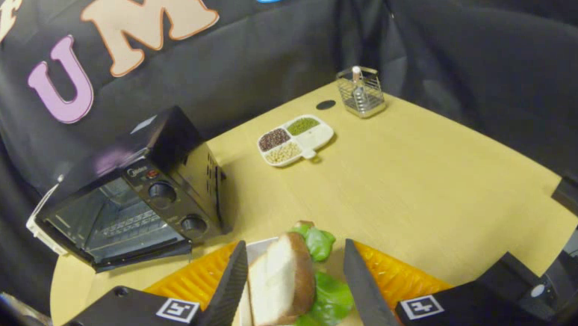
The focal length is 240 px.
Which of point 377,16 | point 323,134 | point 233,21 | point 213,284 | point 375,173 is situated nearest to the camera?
point 213,284

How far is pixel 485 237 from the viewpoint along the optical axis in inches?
7.53

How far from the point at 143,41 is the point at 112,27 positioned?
0.129 m

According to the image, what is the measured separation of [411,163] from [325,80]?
52.1 centimetres

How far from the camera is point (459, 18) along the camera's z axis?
0.454 meters

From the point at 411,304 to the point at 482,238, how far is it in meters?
0.214

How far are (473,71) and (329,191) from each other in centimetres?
64.7

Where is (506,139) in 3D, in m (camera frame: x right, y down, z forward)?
(0.684, -0.070, 0.540)

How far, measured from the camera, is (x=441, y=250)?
208 millimetres

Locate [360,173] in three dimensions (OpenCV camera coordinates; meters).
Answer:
(0.108, 0.019, 0.361)

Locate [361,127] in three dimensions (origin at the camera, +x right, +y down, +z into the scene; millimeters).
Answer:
(145, -80, 467)

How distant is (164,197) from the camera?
26.4 centimetres

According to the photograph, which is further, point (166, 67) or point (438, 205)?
point (166, 67)

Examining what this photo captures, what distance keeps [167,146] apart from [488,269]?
0.410 metres

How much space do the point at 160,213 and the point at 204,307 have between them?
9.80 inches

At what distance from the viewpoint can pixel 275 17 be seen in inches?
23.05

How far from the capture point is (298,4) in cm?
57.3

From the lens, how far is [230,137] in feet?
2.236

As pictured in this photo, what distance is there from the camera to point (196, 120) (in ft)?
2.320

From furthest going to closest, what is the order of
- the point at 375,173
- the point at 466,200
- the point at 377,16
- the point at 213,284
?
the point at 377,16 > the point at 375,173 > the point at 466,200 > the point at 213,284

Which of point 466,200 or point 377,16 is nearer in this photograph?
point 466,200

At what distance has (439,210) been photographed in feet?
0.817

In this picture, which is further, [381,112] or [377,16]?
[377,16]
